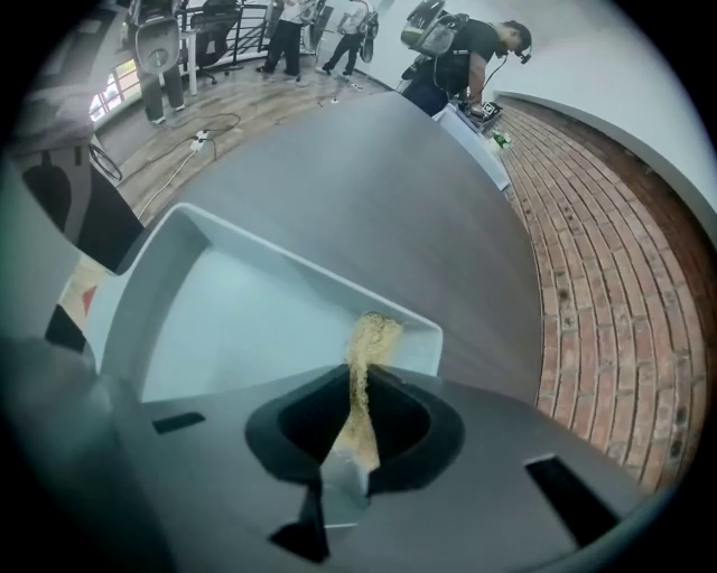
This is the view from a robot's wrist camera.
1. please estimate depth for point <280, 208>
In metres, please. No need to be exact. Reply in plain English.
Looking through the camera, point <280, 208> is about 0.13 metres away.
2. Which object, point <255, 316> or point <327, 215>, has more distance to the camera? Reply in plain English.
Of point <255, 316> and point <327, 215>, the one sitting further away is point <327, 215>.
3. How much distance separates the camera from point <351, 316> (metres)? No need to be exact. Reply in plain English.
In camera coordinates, point <351, 316> has a depth of 0.13 metres.
4. Roughly how far is point <272, 367> from point <351, 316> in the actual scene (metres)? No need to be exact. Reply in plain English.
Going straight from point <272, 367> to point <351, 316> covers 0.07 metres.
5. Can you tell me which is farther away, point <407, 253> or point <272, 367>? Reply in plain English.
Of point <407, 253> and point <272, 367>, the one farther from the camera is point <407, 253>.
6. Estimate how far from the lens point <260, 156> is. In metres, please. No need to be exact. Reply in plain English.
By my estimate, point <260, 156> is 0.13 metres from the camera.
7. What's the as-the-crow-flies distance from point <327, 215> to point <260, 156> (metres)? No need to be exact. Reply in plain English.
The estimated distance from point <260, 156> to point <327, 215> is 0.10 metres.
8. how far away is point <407, 253> from point <255, 316>
In metres, please. No need to be exact. Reply in plain English.
Point <407, 253> lies at a distance from point <255, 316> of about 0.15 metres.
